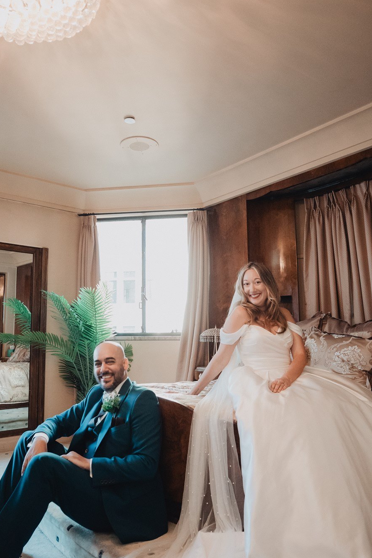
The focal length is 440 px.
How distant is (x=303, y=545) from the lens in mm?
1774

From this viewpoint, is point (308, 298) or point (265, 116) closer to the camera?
point (265, 116)

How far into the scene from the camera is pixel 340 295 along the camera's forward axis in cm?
460

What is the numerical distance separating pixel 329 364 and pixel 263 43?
237 cm

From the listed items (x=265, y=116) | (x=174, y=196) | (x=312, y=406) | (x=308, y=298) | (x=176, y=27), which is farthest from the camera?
(x=174, y=196)

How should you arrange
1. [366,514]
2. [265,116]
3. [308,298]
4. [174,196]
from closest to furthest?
[366,514], [265,116], [308,298], [174,196]

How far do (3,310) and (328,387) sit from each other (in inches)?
158

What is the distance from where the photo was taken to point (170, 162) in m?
5.03

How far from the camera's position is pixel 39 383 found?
538 centimetres

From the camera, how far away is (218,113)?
3.99m

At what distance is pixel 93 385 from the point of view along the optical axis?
17.6 feet

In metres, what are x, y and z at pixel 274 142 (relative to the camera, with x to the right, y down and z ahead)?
(0.89, -1.39, 4.58)

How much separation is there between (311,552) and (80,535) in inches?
51.9

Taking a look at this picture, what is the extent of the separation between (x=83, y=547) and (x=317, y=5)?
3406 mm

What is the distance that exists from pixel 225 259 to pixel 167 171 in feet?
4.12

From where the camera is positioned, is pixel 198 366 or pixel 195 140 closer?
pixel 195 140

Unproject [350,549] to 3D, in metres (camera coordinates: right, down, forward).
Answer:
(0.63, 1.05, 1.73)

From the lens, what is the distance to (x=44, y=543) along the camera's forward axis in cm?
269

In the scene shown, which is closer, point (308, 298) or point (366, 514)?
point (366, 514)

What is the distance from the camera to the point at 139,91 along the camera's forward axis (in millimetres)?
3580

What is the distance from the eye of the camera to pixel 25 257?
215 inches

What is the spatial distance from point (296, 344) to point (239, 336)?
0.36 m

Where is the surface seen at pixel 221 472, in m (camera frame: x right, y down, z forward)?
(0.18, 1.00, 2.29)
